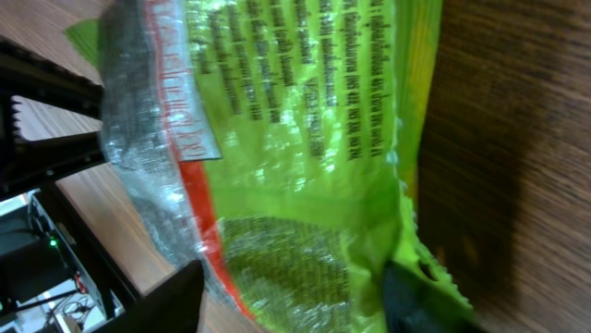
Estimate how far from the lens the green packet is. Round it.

0.06 m

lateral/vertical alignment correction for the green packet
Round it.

0.00 m to the right, 0.06 m up

